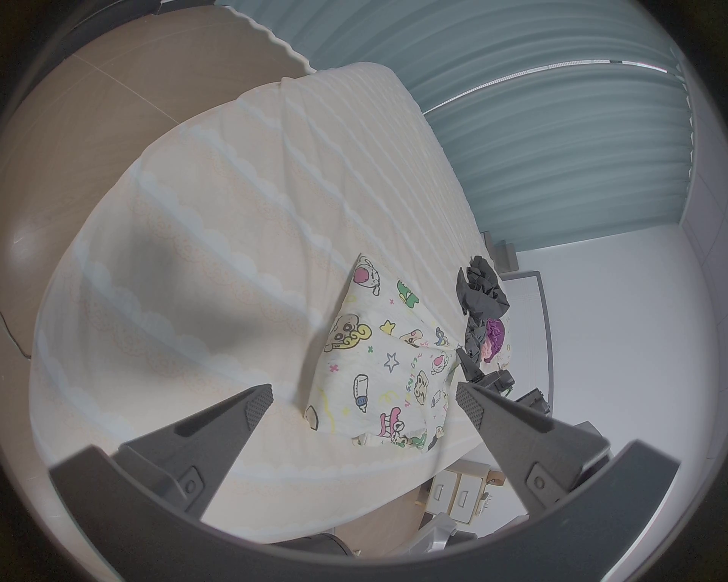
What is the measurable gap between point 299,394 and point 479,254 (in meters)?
1.281

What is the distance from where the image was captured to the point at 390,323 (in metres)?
0.224

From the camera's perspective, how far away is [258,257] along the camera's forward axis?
16.0cm

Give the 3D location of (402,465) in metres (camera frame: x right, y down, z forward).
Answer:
(0.067, 0.295, 0.260)

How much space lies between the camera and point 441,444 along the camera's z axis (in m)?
0.391

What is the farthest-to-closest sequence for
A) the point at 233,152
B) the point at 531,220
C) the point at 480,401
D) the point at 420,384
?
1. the point at 531,220
2. the point at 420,384
3. the point at 233,152
4. the point at 480,401

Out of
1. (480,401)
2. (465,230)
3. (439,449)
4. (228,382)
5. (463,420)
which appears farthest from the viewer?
(465,230)

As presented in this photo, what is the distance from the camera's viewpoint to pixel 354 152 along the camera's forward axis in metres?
0.292

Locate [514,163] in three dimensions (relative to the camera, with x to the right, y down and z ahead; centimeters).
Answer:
(110.0, -92.7, 104.4)

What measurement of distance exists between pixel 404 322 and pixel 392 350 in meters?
0.045

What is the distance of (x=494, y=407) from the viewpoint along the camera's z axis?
61mm

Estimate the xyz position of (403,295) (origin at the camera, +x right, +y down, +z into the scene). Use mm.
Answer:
(56, 7, 270)

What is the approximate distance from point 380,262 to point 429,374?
18.8 cm

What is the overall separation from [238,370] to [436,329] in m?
0.284

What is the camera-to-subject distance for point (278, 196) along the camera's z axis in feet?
0.597

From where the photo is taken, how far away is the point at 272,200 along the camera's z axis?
177 mm

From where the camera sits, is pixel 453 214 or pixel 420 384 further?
pixel 453 214

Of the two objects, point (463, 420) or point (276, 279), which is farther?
point (463, 420)

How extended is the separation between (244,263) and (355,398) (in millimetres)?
152

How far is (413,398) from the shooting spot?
0.757ft

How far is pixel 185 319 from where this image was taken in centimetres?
10.9

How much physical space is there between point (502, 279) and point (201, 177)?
224.6 cm

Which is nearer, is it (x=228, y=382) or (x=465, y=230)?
(x=228, y=382)
